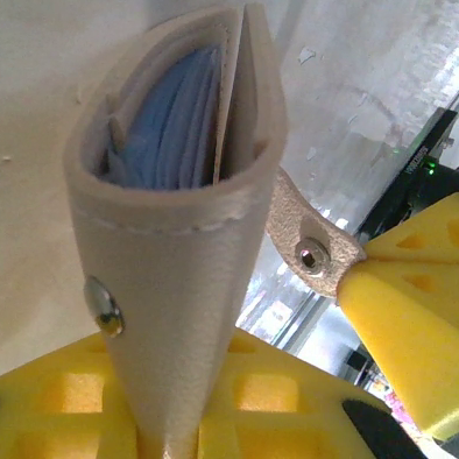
* **fingertips → the card holder at 169,226:** 2.4 inches
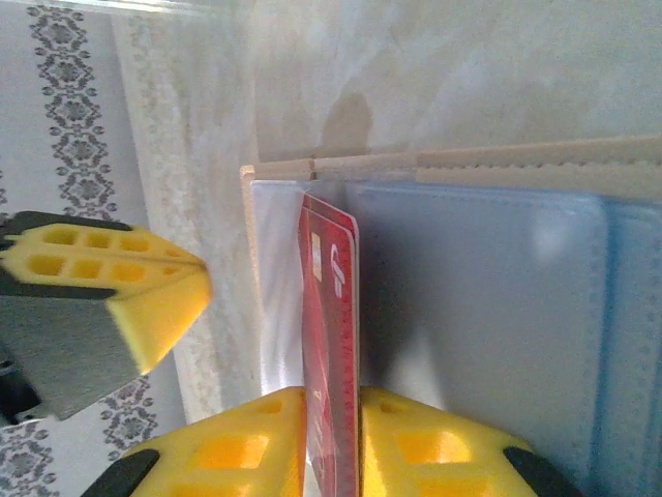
* **fingertips → the red rectangular credit card at 327,245:** 1.5 inches
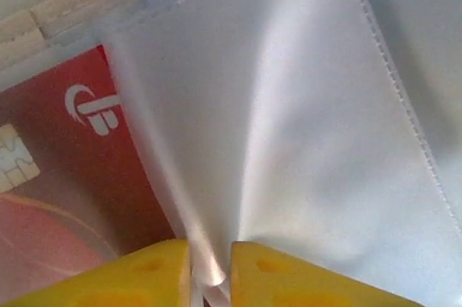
* **fingertips → the red credit card:** 1.5 inches
